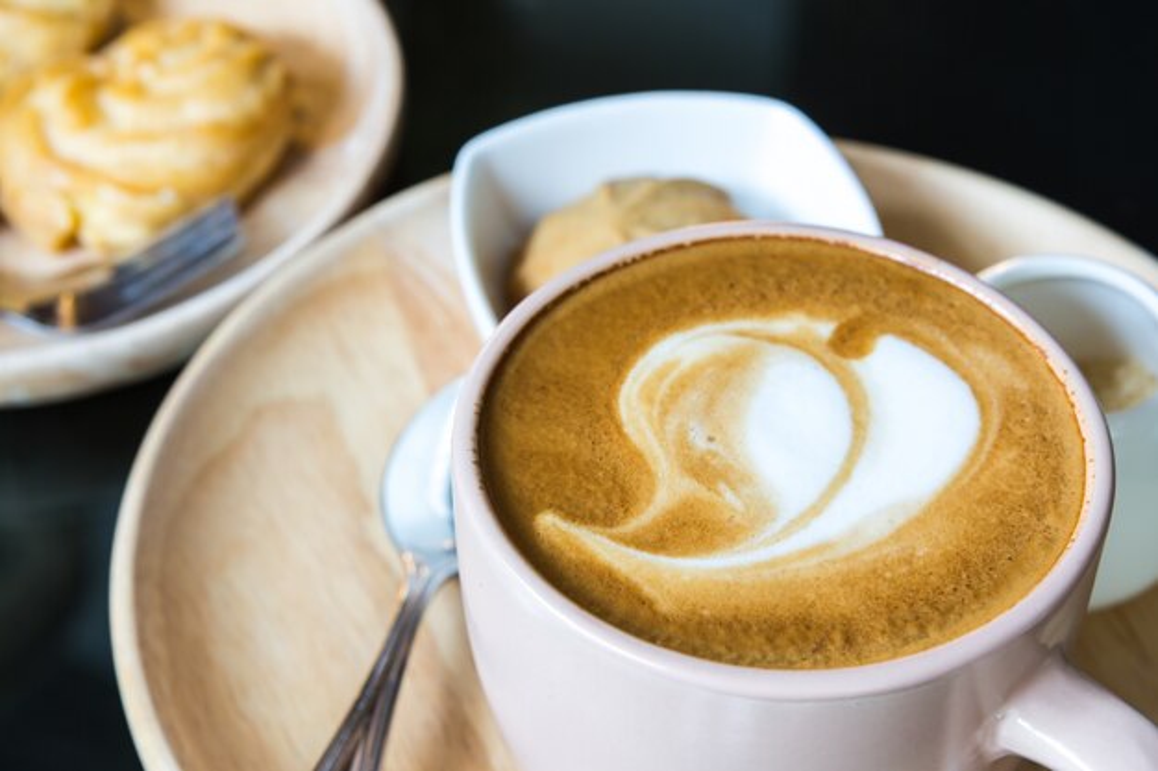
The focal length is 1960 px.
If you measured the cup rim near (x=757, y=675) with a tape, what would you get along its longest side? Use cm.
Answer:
8.5 cm
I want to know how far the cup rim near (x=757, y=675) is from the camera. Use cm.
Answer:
24.4 cm
